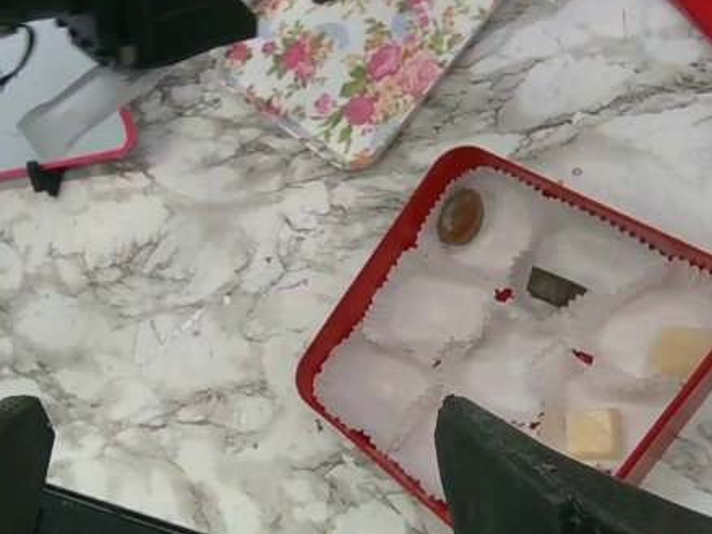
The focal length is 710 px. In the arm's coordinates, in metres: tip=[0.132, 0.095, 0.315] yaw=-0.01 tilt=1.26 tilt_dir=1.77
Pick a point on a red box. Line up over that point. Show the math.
Red box: at (467, 158)
Spot straight below the gripper: (555, 506)
Error right in the image: about -0.014 m
Error up in the image: about 0.203 m
Image right, in the arm's axes = (cos(yaw), sin(yaw)) = (cos(-0.01), sin(-0.01)) = (1.000, -0.010)
Image up, in the arm's axes = (-sin(yaw), cos(yaw)) = (0.010, 1.000)
Move = error right * image right + error up * image up = -0.014 * (1.000, -0.010) + 0.203 * (0.010, 1.000) = (-0.012, 0.203) m
Target = tip + move = (0.132, 0.095) + (-0.012, 0.203) = (0.120, 0.298) m
Distance to move = sqrt((-0.012)^2 + 0.203^2) = 0.203 m
Lined up before the move (within 0.02 m)? 0.203 >= 0.02, so no
